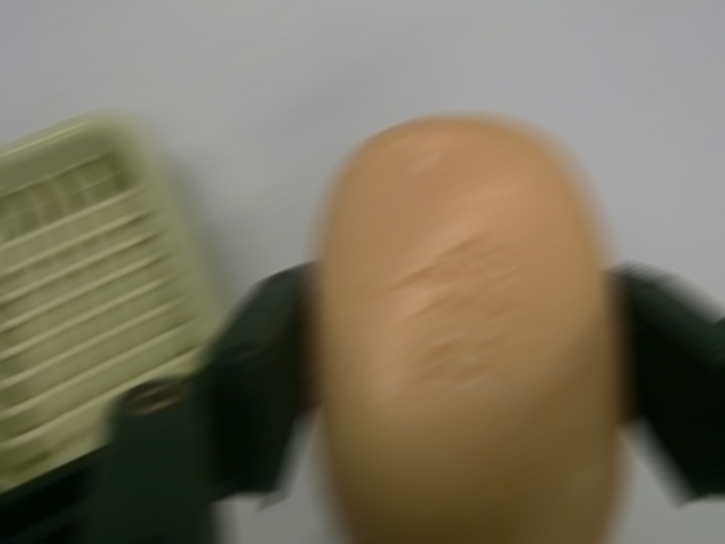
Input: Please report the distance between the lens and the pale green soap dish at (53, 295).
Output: It's roughly 177 millimetres from the lens.
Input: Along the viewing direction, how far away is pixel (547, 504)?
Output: Maybe 71 millimetres.
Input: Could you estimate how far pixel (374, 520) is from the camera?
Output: That's 75 millimetres.
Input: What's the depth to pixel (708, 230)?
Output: Depth: 181 millimetres.
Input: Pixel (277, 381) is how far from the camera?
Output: Maybe 75 millimetres.
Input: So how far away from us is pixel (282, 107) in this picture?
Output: Approximately 218 millimetres.
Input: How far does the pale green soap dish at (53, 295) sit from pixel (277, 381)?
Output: It's about 137 millimetres.
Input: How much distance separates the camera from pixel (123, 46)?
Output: Roughly 238 millimetres from the viewpoint.
